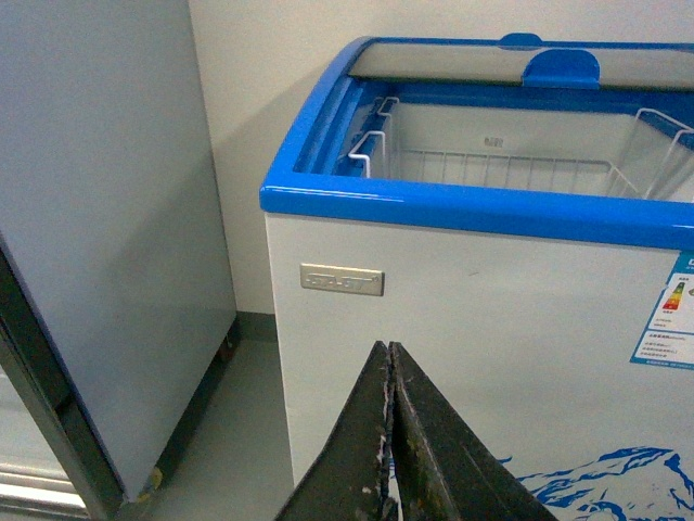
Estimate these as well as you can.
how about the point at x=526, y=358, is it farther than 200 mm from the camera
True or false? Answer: true
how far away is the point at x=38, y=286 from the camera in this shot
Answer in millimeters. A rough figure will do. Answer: about 533 mm
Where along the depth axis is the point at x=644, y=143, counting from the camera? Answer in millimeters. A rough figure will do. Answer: about 669 mm
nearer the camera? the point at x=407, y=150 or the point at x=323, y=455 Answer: the point at x=323, y=455
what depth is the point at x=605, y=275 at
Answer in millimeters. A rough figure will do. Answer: about 320 mm
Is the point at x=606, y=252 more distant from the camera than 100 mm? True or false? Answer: true
